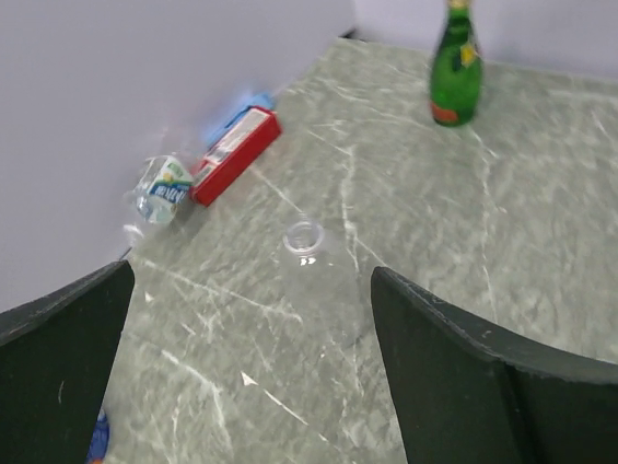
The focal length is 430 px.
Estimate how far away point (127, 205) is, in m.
0.648
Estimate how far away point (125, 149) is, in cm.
60.6
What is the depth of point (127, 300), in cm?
14.8
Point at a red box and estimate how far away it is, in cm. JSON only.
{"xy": [257, 130], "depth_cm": 67.8}
